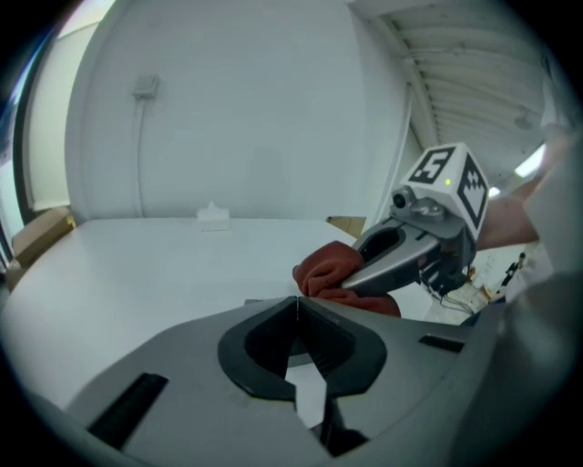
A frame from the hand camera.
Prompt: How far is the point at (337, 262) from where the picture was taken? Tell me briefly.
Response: The depth is 12.8 cm.

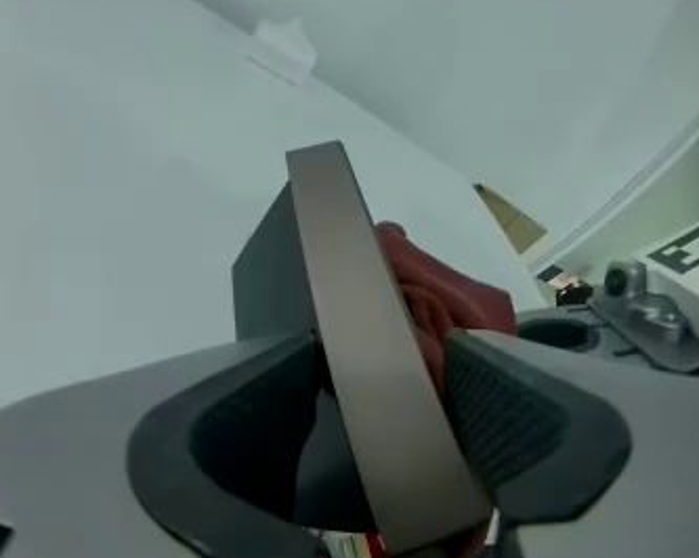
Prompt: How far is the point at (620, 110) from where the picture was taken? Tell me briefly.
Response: The depth is 75.2 cm.

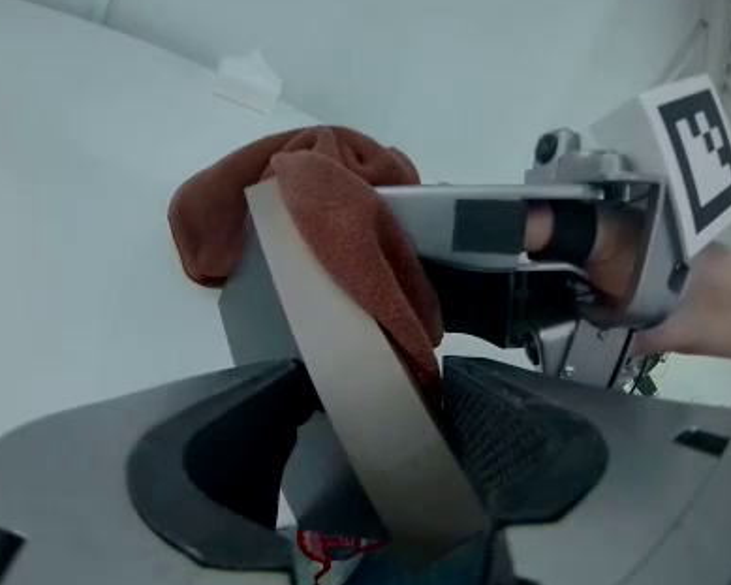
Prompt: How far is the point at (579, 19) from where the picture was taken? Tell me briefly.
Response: The depth is 48.3 cm.

